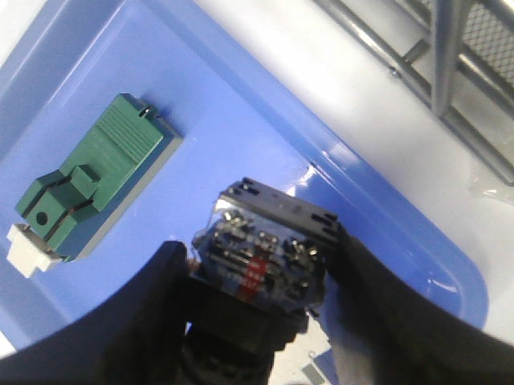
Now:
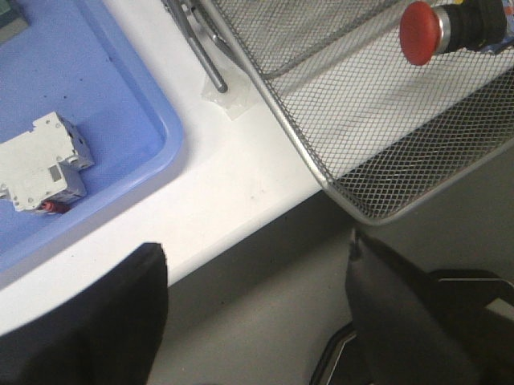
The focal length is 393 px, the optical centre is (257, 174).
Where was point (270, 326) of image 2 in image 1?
hidden
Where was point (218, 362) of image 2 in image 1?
hidden
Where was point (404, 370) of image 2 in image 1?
on the gripper
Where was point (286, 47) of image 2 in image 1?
out of view
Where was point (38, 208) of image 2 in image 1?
out of view
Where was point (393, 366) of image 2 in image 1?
on the gripper
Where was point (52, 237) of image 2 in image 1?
out of view
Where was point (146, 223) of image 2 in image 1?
out of view
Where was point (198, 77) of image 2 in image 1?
[458, 161]
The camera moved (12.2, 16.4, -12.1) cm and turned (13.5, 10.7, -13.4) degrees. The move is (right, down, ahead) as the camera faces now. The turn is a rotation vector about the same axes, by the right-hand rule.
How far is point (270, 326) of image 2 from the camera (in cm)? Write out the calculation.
Same point in image 1: hidden, so can't triangulate
Estimated depth ≈ 106.7 cm
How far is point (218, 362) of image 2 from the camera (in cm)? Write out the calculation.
Same point in image 1: hidden, so can't triangulate
Estimated depth ≈ 106.0 cm
